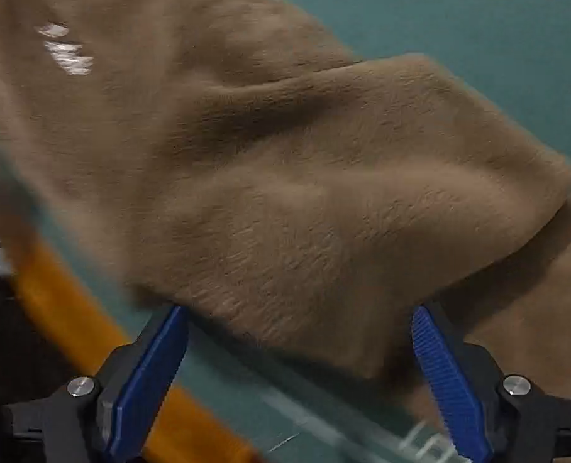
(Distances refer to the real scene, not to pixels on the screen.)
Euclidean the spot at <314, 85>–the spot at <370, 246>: 8 cm
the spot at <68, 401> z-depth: 7 cm
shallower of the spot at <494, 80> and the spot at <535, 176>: The spot at <535, 176>
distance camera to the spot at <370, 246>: 16 cm
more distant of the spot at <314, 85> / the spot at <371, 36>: The spot at <371, 36>
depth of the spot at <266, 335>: 16 cm
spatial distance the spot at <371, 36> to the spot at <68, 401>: 30 cm
